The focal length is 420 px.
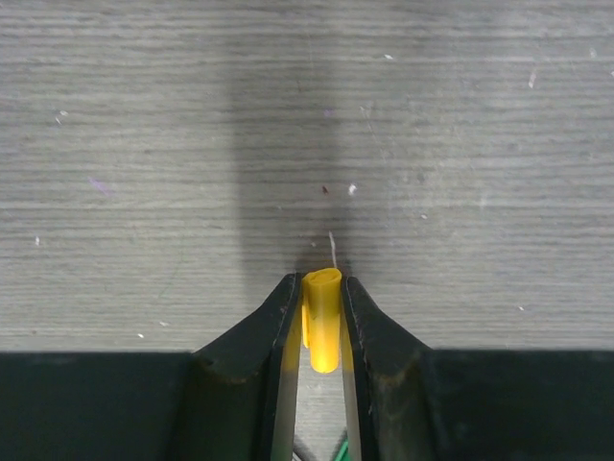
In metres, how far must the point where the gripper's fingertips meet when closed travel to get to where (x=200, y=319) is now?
0.050

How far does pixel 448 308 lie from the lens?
15.6 cm

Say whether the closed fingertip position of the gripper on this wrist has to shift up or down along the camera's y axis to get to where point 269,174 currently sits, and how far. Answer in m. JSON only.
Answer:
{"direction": "up", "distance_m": 0.038}

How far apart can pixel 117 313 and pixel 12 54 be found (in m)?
0.093

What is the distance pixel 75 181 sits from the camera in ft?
0.462

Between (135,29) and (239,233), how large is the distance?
0.225 feet

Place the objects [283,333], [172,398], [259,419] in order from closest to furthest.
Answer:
[172,398], [259,419], [283,333]

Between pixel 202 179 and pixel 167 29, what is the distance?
0.045 m

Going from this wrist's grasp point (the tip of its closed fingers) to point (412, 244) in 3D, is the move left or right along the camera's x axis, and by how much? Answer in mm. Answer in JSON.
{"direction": "right", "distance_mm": 32}

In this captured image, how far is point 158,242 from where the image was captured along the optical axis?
14.9 cm

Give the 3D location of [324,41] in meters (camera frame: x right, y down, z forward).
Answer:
(0.005, -0.054, 0.119)

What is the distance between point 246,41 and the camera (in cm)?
12.0

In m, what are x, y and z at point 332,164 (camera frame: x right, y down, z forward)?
(0.008, -0.021, 0.134)

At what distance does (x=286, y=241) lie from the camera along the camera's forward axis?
147 millimetres

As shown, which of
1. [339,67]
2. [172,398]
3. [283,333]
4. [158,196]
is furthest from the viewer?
[158,196]

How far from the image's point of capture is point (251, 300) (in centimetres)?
15.8

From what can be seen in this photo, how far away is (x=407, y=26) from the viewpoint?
0.380ft

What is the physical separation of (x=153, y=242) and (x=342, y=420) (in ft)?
0.370

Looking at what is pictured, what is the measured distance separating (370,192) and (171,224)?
0.069m

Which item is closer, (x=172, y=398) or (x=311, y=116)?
(x=172, y=398)

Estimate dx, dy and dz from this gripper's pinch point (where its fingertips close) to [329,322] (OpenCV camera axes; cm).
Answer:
(0.3, 1.2, -0.4)

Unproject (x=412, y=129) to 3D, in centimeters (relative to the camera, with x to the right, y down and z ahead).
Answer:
(3.3, -3.1, 12.8)

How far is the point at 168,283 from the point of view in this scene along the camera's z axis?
0.157 m

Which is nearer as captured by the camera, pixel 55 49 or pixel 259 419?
pixel 259 419

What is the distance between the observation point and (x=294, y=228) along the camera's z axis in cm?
14.4

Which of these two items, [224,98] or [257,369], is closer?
[257,369]
